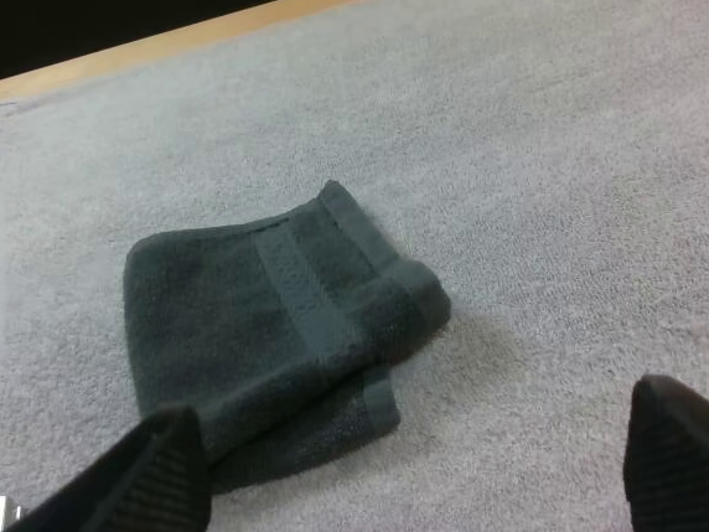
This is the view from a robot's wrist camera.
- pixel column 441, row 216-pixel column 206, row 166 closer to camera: pixel column 441, row 216
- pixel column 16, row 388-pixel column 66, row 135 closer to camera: pixel column 16, row 388
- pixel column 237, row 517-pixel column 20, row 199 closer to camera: pixel column 237, row 517
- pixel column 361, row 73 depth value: 56 centimetres
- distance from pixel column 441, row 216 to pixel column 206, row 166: 17 centimetres
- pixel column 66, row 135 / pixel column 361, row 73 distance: 22 centimetres
